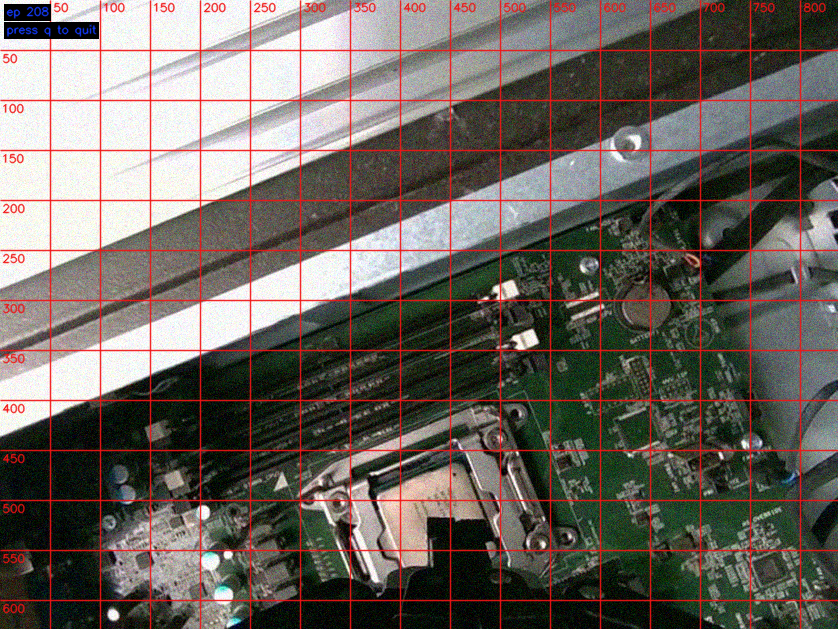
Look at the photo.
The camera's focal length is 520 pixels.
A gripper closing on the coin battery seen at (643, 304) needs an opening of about 0.02 m.
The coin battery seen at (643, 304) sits 0.21 m from the camera.
